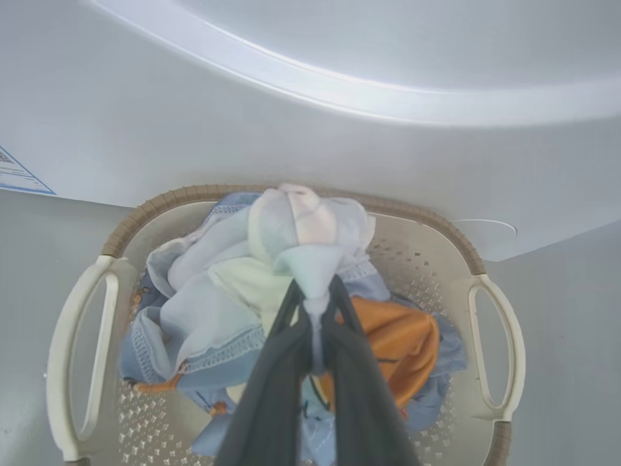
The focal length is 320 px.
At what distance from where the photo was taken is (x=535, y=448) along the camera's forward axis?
34.8cm

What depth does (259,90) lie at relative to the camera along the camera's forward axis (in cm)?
16.3

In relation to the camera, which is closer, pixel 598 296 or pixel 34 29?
pixel 34 29

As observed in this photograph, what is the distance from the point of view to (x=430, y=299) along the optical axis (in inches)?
11.41

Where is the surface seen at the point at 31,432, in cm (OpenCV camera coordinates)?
(-21.9, 15.6, 24.9)

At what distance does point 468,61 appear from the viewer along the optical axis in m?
0.15

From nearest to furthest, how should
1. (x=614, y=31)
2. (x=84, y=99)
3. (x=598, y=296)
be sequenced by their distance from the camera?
1. (x=614, y=31)
2. (x=84, y=99)
3. (x=598, y=296)

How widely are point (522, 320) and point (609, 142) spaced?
0.971ft

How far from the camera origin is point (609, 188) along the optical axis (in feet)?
0.74

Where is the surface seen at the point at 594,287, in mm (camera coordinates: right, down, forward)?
(432, 84, 455)

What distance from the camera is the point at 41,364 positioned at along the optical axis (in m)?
0.27

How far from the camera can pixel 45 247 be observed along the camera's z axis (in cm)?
29.5

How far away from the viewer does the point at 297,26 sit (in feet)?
0.47

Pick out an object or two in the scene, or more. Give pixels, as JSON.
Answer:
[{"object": "clothes", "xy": [216, 304]}, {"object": "basket", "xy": [74, 349]}]

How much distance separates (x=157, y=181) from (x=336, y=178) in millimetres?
141

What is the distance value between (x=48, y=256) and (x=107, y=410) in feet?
0.59

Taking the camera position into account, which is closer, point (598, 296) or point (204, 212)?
point (204, 212)

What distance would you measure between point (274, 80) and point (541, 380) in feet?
1.50
